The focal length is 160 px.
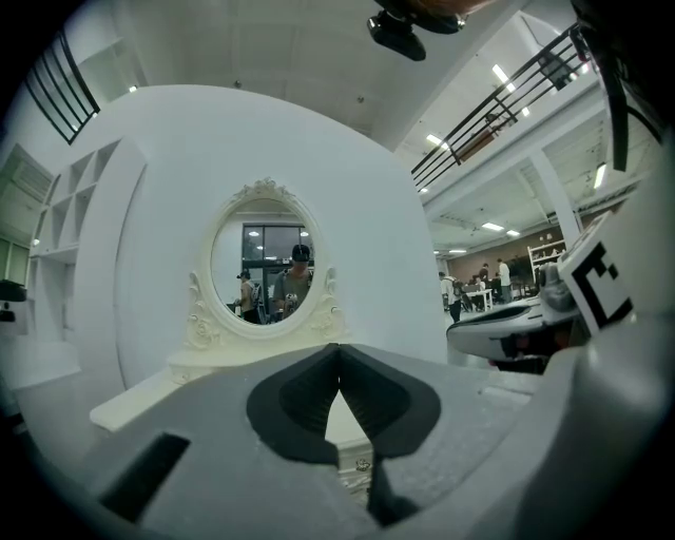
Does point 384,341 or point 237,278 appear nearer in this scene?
point 237,278

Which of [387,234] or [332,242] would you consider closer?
[332,242]

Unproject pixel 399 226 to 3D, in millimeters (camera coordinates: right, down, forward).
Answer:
(383, -249, 902)

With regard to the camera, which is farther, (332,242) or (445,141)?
(445,141)

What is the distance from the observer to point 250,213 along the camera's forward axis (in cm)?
66.9

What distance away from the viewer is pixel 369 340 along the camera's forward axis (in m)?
0.68

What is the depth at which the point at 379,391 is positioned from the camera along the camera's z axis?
0.06 metres

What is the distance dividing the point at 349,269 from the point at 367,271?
9.5cm

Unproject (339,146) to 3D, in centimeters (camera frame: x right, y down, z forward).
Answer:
(2.4, -81.1, 90.8)

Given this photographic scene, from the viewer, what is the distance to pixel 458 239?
174.38 inches

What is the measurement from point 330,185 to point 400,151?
4.86m

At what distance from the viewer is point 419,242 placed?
934 millimetres

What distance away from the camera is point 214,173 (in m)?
0.62

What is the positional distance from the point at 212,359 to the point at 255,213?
62.3cm

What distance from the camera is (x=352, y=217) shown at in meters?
0.80

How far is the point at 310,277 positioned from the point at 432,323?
2.484ft

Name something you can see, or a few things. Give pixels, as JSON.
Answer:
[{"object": "knob", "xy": [363, 463]}]

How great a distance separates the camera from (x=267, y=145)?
74.0 cm
